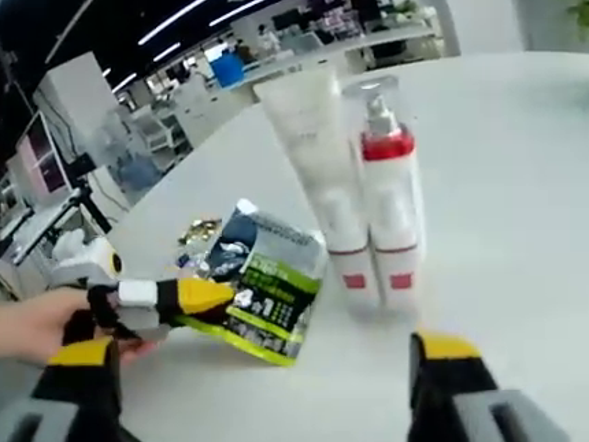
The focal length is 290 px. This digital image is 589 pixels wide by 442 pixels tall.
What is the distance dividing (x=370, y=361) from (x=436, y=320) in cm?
6.1

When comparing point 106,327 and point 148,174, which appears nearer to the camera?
point 106,327

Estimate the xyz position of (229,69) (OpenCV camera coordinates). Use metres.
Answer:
(-0.651, -1.600, 2.652)

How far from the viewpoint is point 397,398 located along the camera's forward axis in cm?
16.1

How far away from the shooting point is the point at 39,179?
0.61 metres

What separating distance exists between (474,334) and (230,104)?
9.453ft

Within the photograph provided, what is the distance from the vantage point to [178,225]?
49.7 centimetres

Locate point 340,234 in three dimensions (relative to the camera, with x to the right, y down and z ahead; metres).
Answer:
(0.028, 0.008, 0.175)

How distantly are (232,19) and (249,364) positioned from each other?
19.770ft

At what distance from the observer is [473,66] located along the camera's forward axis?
2.183ft

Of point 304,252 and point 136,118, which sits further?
point 136,118

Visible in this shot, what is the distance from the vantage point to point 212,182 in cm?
60.2

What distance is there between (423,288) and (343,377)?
101 mm

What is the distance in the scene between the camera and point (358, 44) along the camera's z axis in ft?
7.03

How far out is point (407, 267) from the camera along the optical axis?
0.17 metres

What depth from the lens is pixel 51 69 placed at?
2.77m

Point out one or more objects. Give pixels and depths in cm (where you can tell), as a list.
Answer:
- white tube (317, 167): 20.7 cm
- table (540, 256)
- pump bottle (389, 215): 16.1 cm
- sachet (269, 283): 24.3 cm

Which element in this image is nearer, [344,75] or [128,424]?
[128,424]
